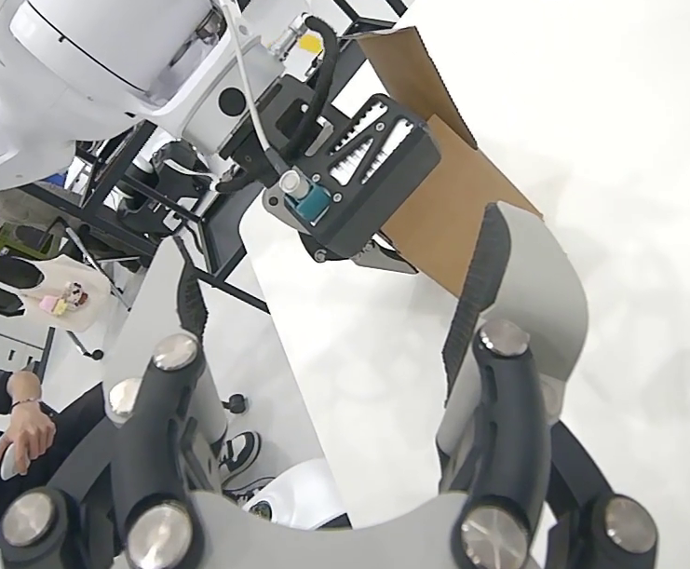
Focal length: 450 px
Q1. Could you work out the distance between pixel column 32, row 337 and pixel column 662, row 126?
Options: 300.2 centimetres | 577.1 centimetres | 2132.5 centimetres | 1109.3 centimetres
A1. 300.2 centimetres

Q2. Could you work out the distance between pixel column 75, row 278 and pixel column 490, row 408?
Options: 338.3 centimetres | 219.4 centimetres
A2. 219.4 centimetres

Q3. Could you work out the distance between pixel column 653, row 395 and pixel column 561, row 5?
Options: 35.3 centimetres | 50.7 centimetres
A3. 35.3 centimetres

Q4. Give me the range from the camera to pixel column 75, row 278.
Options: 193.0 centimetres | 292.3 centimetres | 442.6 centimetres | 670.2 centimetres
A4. 193.0 centimetres

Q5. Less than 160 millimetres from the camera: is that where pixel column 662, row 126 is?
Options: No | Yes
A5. No

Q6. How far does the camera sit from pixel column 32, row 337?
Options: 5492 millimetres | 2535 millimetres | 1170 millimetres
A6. 2535 millimetres

